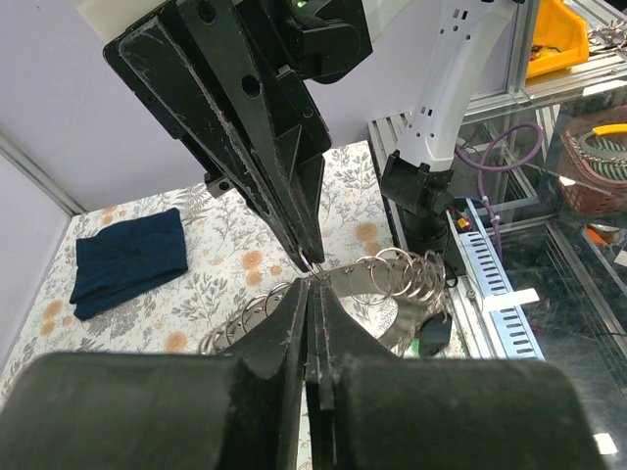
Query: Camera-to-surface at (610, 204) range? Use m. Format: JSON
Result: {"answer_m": 0.557}
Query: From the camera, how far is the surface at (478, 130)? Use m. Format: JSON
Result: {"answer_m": 0.761}
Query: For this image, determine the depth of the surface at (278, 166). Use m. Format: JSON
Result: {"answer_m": 0.162}
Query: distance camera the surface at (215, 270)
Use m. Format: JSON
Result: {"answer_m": 0.671}
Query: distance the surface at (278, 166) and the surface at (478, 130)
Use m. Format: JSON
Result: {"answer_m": 0.716}
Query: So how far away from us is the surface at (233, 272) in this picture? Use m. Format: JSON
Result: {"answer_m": 0.657}
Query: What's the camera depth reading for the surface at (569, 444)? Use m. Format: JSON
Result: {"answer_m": 0.029}
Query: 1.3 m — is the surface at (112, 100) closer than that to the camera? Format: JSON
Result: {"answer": true}
